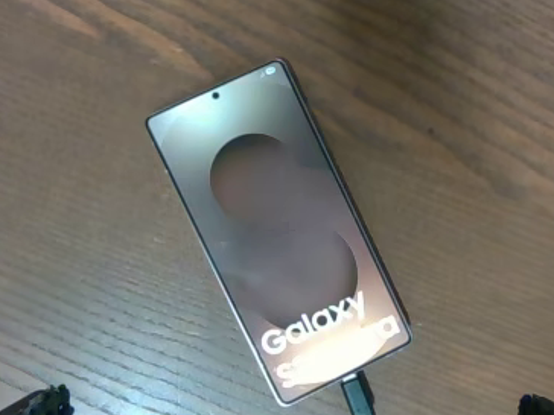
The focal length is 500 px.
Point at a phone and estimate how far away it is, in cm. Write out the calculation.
Pixel: (297, 266)
Opposite edges: (214, 89), (348, 374)
Apparent size = sqrt((348 - 214)**2 + (374 - 89)**2) = 315 px
Real size ~ 16.1 cm
Depth = focal length * real size / apparent size = 500 * 16.1 / 315 = 25.6 cm
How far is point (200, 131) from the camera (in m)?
0.248
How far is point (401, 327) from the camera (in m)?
0.259
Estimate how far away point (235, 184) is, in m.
0.251
